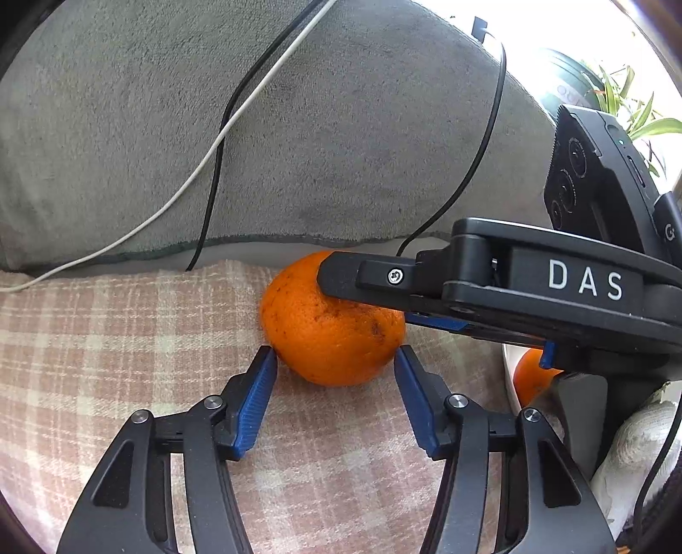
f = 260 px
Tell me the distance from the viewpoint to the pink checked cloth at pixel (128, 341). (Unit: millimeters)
109 mm
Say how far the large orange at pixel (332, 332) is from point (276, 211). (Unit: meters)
0.092 m
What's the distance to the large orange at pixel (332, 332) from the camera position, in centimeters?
10.5 cm
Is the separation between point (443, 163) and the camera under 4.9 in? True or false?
false
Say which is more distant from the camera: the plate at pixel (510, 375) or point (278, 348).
the plate at pixel (510, 375)
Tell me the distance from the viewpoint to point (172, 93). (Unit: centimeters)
8.0 cm
